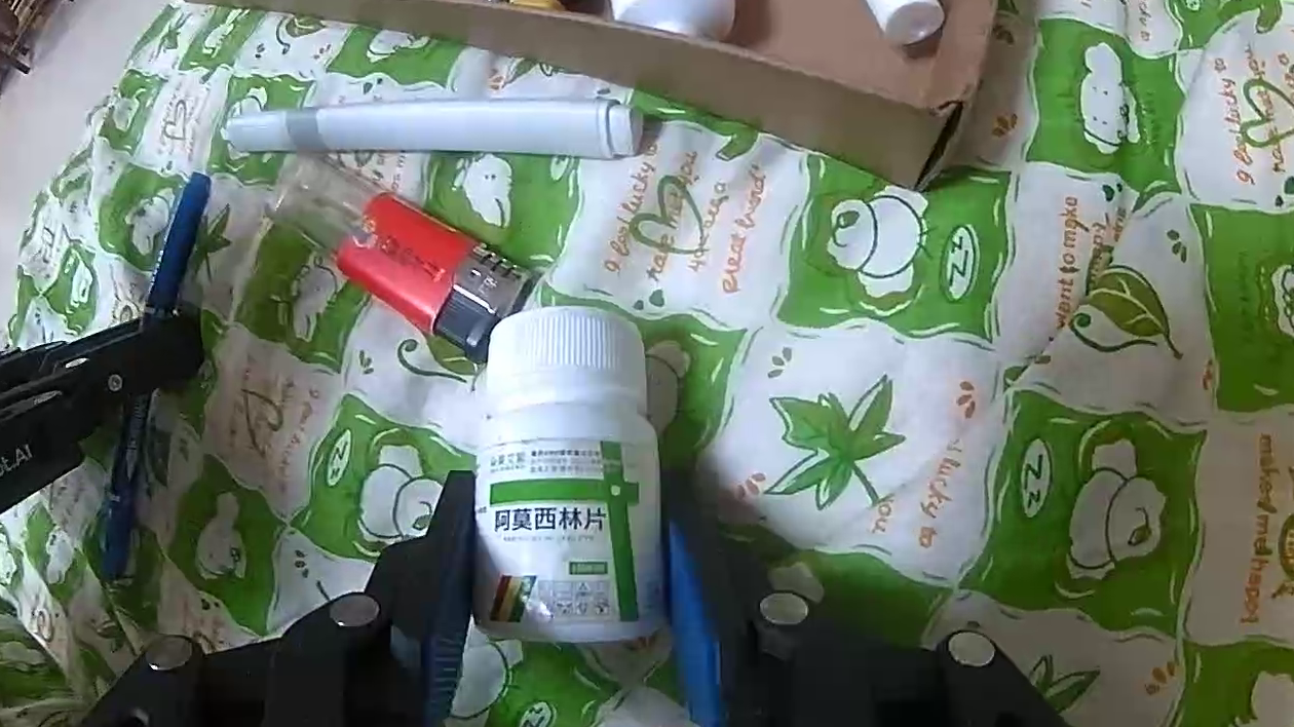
Is the width of the white pill bottle near (568, 510) shorter than 1.4 centimeters? Yes or no?
Answer: No
If the white pill bottle near (568, 510) were picked up and set down at the cardboard tray near (807, 70), which way would it have moved across the image: left or right?
Answer: right
Which way, up or down in the image, would the cardboard tray near (807, 70) have to slide to end up at the white pill bottle near (568, 510)?
Answer: down
